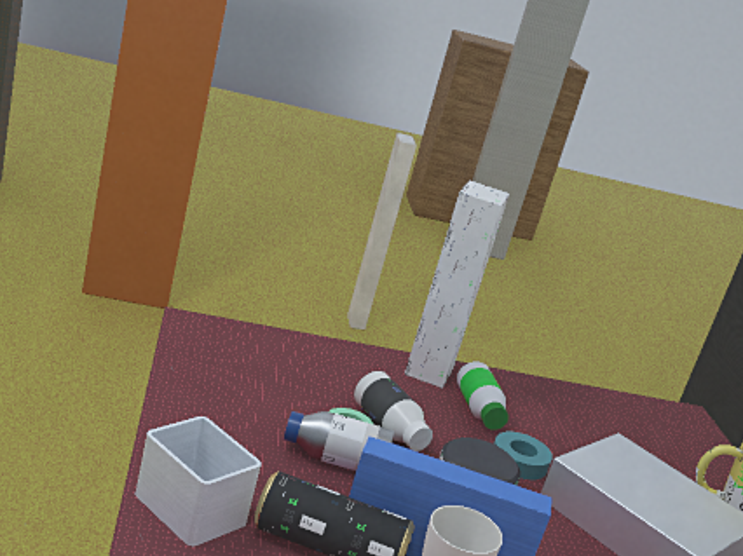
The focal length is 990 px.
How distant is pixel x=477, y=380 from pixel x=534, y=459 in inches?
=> 5.3 inches.
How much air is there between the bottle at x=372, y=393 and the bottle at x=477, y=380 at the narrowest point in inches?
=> 3.5 inches.
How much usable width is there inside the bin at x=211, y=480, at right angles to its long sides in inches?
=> 2.3 inches.
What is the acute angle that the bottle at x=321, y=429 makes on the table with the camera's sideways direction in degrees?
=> 8°.
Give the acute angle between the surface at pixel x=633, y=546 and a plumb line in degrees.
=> 0°.
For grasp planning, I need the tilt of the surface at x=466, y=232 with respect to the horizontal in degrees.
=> 90°.
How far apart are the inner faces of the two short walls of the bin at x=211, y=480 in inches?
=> 3.1 inches.
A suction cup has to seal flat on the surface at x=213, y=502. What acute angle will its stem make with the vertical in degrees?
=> 90°.
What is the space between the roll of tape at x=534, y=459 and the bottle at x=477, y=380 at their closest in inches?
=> 0.8 inches.
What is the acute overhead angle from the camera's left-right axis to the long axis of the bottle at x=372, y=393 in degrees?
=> 58°.
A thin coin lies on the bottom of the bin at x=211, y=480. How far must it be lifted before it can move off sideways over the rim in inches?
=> 2.4 inches.
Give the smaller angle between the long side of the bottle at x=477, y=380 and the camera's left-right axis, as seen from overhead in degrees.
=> 80°.
